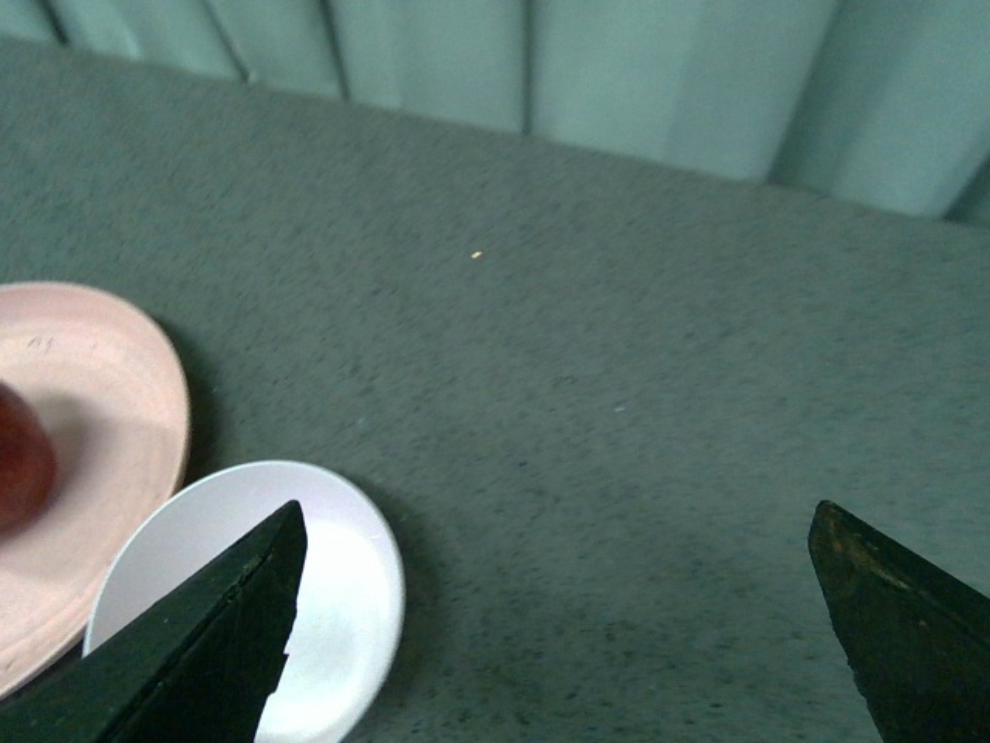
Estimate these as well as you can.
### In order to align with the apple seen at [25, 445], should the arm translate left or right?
left

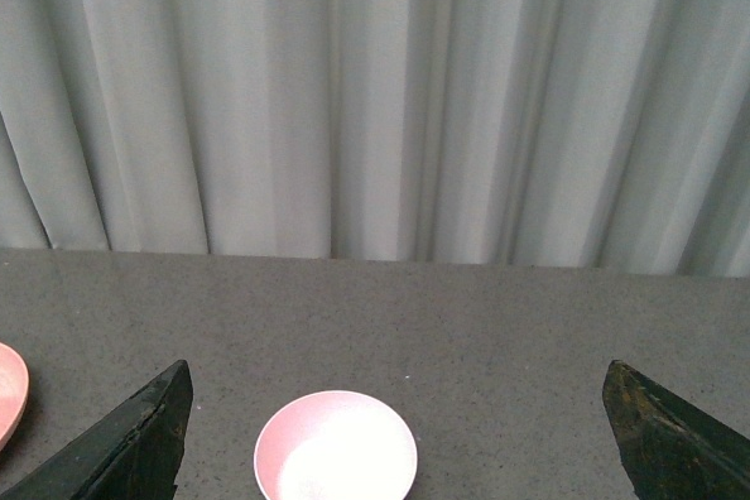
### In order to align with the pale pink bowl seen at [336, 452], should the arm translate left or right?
left

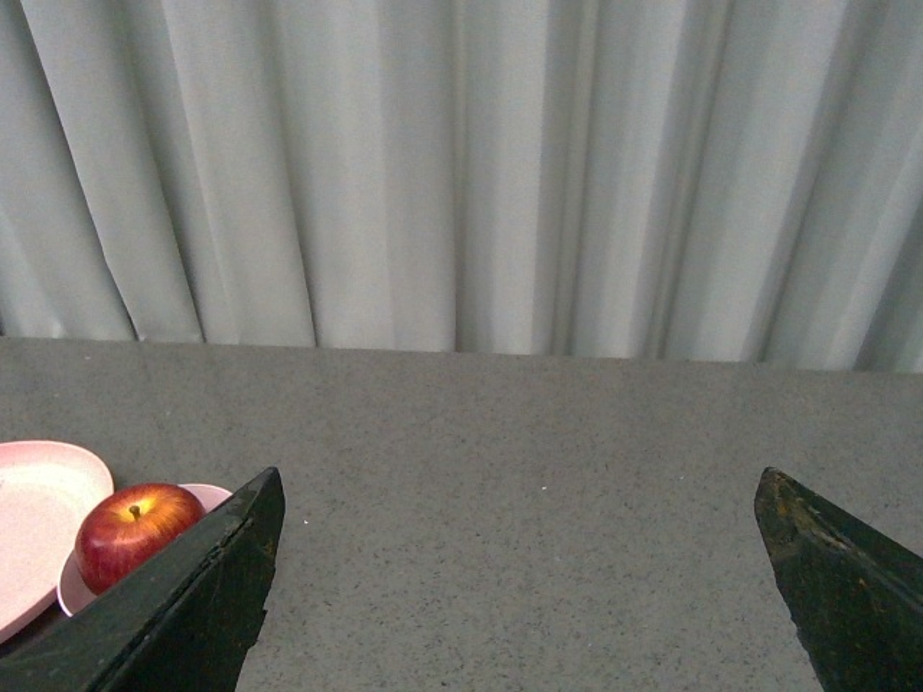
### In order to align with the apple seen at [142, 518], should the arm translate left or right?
left

